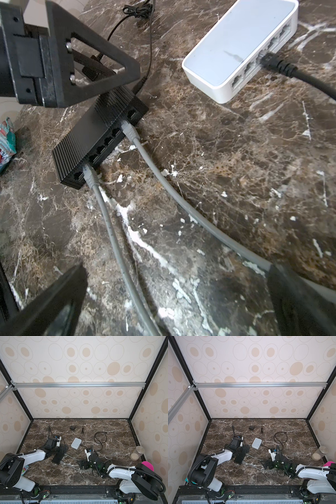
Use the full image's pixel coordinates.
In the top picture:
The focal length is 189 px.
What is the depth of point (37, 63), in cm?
14.4
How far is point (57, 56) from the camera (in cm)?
13.9
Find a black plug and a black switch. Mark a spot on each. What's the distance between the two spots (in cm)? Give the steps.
Black plug: pixel (275, 65), depth: about 16.5 cm
Black switch: pixel (99, 136), depth: about 23.4 cm
Difference in the image plane: about 18.9 cm
Depth difference = 23.4 - 16.5 = 6.9 cm
Total distance = sqrt(difference in the image plane^2 + depth difference^2) = sqrt(18.9^2 + 6.9^2) = 20.1 cm
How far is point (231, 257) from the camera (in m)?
0.143
